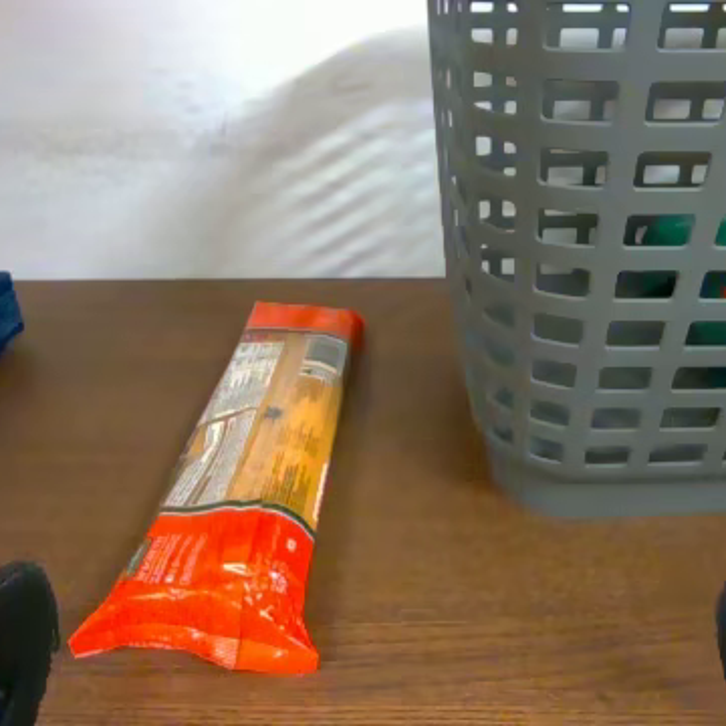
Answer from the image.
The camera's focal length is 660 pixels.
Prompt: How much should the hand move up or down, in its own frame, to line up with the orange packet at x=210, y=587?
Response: 12.5 centimetres down

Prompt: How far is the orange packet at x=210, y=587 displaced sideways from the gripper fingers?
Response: 7.7 centimetres to the left

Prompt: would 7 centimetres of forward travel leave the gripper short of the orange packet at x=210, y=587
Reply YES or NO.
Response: YES

